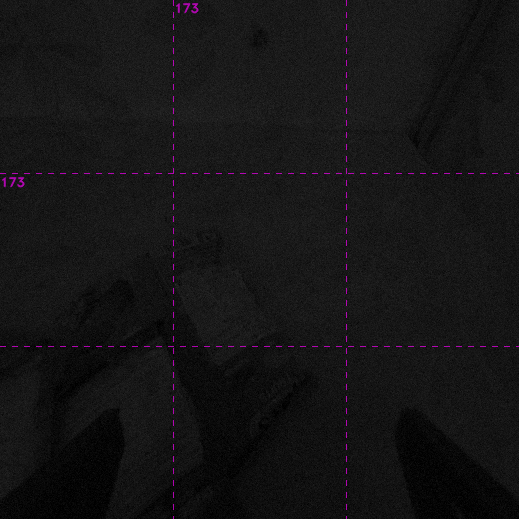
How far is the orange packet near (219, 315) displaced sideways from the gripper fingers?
left 0.9 inches
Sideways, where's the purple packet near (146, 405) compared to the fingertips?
left 1.9 inches
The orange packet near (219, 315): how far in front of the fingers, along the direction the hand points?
about 3.2 inches
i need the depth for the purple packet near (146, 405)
about 4.9 inches
